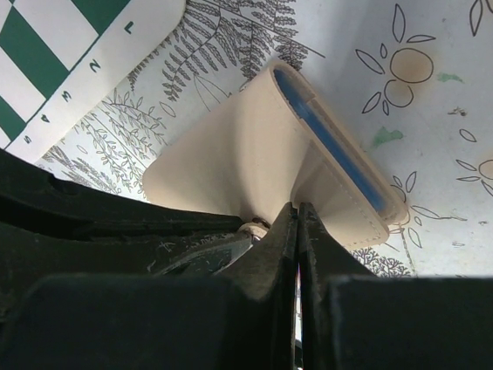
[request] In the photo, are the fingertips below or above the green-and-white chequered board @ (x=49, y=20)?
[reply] The fingertips appear below the green-and-white chequered board @ (x=49, y=20) in the photo.
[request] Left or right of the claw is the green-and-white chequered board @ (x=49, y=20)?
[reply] Relative to the gripper, the green-and-white chequered board is on the left.
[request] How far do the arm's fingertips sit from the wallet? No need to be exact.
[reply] Measured from the fingertips, the wallet is 27mm away.
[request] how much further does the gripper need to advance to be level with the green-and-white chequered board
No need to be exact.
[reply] In the gripper's forward direction, the gap from the tips to the green-and-white chequered board measures 77mm.
